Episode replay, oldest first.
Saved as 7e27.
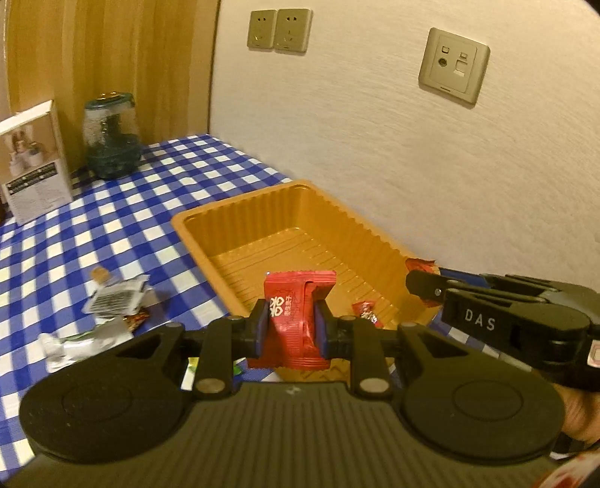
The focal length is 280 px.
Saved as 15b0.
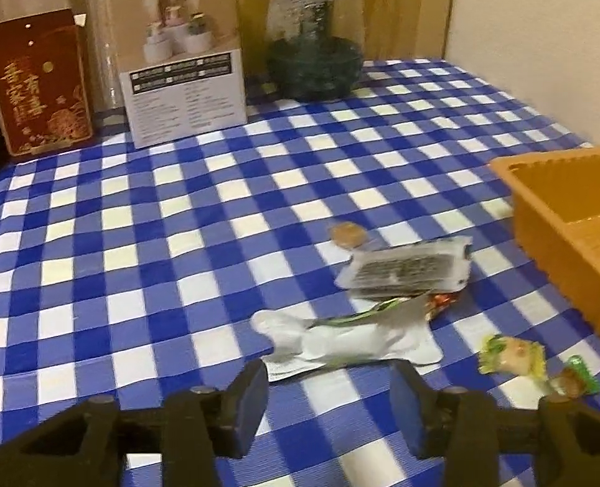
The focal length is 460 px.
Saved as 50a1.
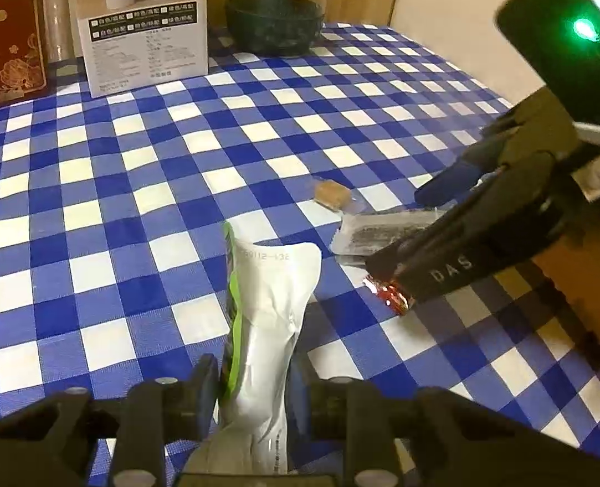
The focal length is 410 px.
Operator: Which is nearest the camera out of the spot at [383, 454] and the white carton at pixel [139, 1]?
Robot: the spot at [383, 454]
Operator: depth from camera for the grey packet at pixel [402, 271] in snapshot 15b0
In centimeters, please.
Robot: roughly 29.8cm
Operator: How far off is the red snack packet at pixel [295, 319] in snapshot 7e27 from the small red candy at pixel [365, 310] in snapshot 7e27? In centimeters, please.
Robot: roughly 18.3cm
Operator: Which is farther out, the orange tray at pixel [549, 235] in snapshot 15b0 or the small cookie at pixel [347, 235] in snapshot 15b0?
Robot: the small cookie
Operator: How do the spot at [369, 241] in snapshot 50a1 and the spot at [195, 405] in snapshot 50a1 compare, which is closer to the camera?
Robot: the spot at [195, 405] in snapshot 50a1
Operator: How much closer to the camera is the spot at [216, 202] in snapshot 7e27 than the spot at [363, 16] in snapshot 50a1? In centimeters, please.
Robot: 30.0cm
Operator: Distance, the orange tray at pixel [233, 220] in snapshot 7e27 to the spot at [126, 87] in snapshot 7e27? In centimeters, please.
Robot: roughly 45.1cm
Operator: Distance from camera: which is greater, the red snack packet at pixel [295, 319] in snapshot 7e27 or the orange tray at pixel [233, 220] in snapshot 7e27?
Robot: the orange tray
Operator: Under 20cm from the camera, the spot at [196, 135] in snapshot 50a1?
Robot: nope
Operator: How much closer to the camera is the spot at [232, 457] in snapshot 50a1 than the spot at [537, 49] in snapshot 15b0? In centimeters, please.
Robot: 44.0cm
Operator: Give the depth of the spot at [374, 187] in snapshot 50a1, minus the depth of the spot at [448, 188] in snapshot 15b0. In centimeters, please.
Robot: -9.6cm
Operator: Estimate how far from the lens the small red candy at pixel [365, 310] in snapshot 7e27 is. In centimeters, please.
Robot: roughly 30.1cm
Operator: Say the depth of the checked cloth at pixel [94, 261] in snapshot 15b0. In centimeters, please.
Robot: roughly 35.5cm
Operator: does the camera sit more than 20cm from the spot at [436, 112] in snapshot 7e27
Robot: yep
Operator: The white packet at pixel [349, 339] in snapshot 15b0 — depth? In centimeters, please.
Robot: roughly 27.1cm
